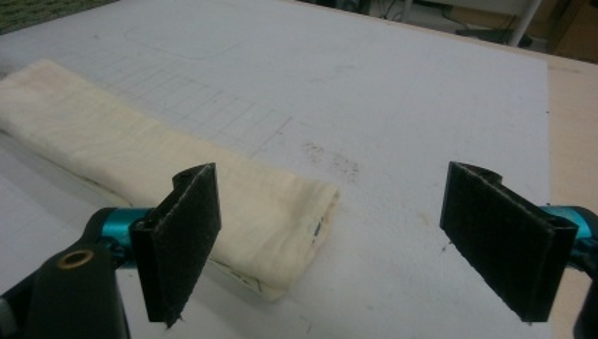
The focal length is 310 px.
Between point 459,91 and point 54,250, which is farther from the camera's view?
point 459,91

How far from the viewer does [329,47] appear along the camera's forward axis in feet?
1.209

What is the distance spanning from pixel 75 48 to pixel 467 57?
1.499 ft

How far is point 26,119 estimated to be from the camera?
22.5cm

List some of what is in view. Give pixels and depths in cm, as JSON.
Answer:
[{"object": "cloth", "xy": [157, 154], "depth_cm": 20.0}]

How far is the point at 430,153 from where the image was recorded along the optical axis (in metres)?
0.237

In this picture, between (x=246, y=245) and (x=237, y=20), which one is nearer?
(x=246, y=245)

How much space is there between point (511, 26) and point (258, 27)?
2.216 metres

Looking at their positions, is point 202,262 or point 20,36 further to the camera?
point 20,36

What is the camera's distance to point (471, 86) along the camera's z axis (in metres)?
0.311

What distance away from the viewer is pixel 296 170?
0.221 meters

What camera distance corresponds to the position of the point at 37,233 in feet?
0.587

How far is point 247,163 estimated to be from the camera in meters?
0.198

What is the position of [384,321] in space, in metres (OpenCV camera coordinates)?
(0.042, 0.075, 0.150)

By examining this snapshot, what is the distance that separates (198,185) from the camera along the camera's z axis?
8.7 cm

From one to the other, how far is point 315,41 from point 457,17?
7.971 ft

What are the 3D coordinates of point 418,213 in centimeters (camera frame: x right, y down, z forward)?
(7.7, 2.9, 19.6)

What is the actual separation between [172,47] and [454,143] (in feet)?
1.050
